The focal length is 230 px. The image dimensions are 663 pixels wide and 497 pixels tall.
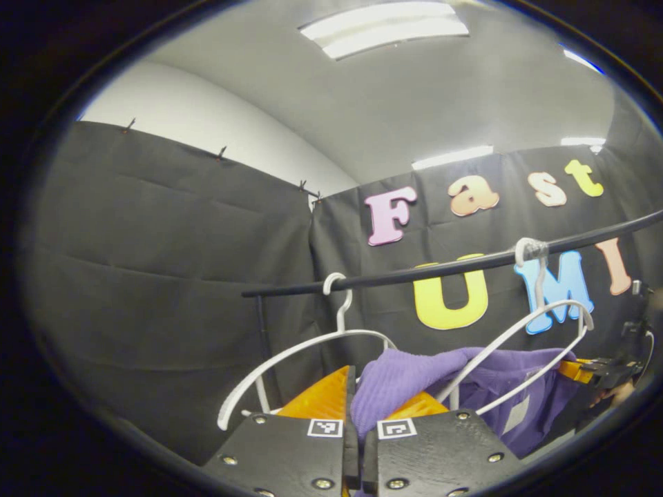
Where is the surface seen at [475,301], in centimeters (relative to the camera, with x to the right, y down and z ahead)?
(49.8, 21.6, 63.2)

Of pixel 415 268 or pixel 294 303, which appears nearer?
pixel 415 268

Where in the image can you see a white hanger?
(499, 341)

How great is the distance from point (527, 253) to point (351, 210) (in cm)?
108.3

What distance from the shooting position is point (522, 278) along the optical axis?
21.77 inches

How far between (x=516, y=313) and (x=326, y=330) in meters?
0.814

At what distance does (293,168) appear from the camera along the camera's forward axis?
6.437 feet

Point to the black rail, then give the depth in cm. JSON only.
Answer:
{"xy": [452, 266], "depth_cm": 22.5}

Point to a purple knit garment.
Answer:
[397,376]

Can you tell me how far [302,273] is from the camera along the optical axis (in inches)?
45.90

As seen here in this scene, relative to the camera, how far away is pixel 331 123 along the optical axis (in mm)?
2148

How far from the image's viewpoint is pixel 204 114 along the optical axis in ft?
3.967

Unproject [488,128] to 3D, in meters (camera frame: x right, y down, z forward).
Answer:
(1.776, -1.627, 1.708)

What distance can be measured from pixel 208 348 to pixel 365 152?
9.322ft

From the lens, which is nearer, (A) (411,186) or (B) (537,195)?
(B) (537,195)

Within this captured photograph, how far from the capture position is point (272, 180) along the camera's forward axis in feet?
4.111

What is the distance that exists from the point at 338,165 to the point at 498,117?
231.2cm

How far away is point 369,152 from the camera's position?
261.3 cm

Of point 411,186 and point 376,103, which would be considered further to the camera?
point 376,103

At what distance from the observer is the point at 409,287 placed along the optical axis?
82.3 centimetres
